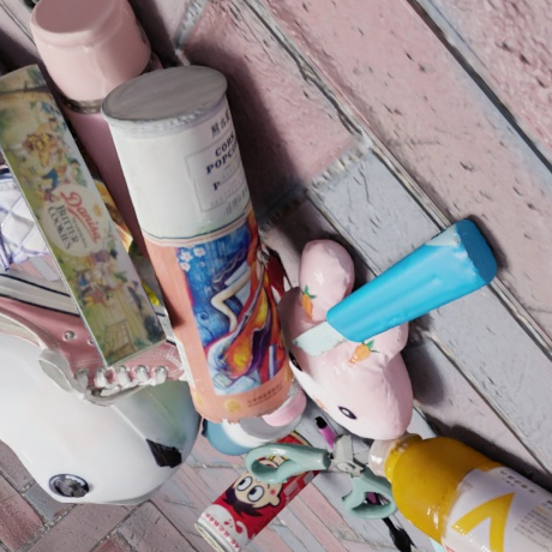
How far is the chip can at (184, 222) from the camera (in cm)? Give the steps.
Opposite edges: (152, 71), (263, 416)
True size across the line of sight ≈ 21.9 cm
Size in the image = √((263 − 152)² + (416 − 71)²) = 362 px
Focal length ≈ 1100 px
Depth = focal length × true size ÷ size in the image = 1100 × 21.9 ÷ 362 = 66.5 cm
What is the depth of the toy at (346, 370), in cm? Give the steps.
Opposite edges: (294, 277), (412, 421)
True size across the line of sight ≈ 11.9 cm
Size in the image = √((412 − 294)² + (421 − 277)²) = 186 px
Depth = focal length × true size ÷ size in the image = 1100 × 11.9 ÷ 186 = 70.4 cm
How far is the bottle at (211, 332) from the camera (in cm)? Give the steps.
Opposite edges: (206, 232), (263, 416)
True size across the line of sight ≈ 14.9 cm
Size in the image = √((263 − 206)² + (416 − 232)²) = 193 px
Depth = focal length × true size ÷ size in the image = 1100 × 14.9 ÷ 193 = 84.9 cm
